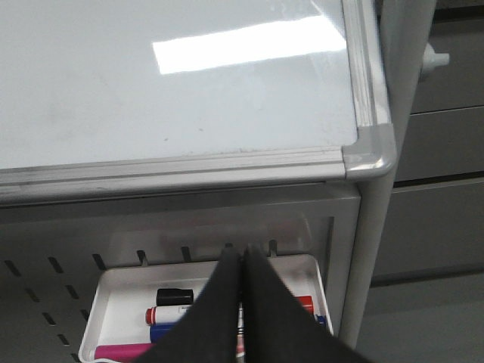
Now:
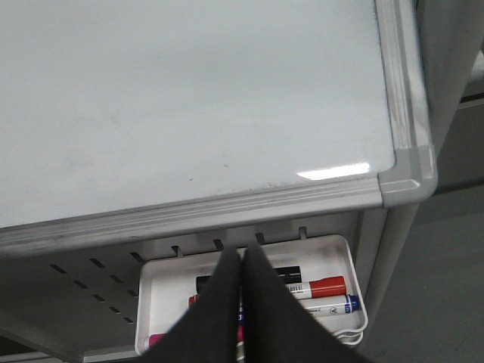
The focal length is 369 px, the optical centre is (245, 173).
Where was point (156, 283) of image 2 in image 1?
[114, 294]
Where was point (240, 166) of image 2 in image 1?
[215, 131]
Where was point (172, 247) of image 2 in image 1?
[138, 252]
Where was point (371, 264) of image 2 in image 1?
[342, 297]
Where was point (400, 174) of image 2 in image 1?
[362, 148]
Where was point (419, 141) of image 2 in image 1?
[379, 119]
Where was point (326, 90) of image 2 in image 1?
[298, 71]
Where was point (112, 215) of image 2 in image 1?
[83, 166]
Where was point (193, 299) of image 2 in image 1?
[151, 310]
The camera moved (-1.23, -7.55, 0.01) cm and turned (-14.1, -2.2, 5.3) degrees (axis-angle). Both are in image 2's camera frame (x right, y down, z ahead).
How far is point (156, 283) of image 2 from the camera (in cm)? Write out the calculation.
Same point in image 1: (114, 294)
Lens distortion: small
Corrected for the turn = (114, 294) rotated by (14.1, 2.2, -5.3) degrees = (143, 208)
Parallax in y = 208 - 283 = -75 px
Pixels from centre = 208 - 173 = 35 px
Depth = (focal length · move down - pixels from centre · move ahead) / parallax = (369 · (-7.55) - 35 · 0.01) / (-75) = (-2785.95 - 0.35) / (-75) = -2786.3 / (-75) = 37.2 cm
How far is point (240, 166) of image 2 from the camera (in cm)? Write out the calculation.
Same point in image 1: (215, 131)
Lens distortion: small
Corrected for the turn = (215, 131) rotated by (14.1, 2.2, -5.3) degrees = (220, 37)
Parallax in y = 37 - 166 = -129 px
Pixels from centre = 37 - 173 = -136 px
Depth = (focal length · move down - pixels from centre · move ahead) / parallax = (369 · (-7.55) - (-136) · 0.01) / (-129) = (-2785.95 - (-1.36)) / (-129) = -2784.59 / (-129) = 21.6 cm
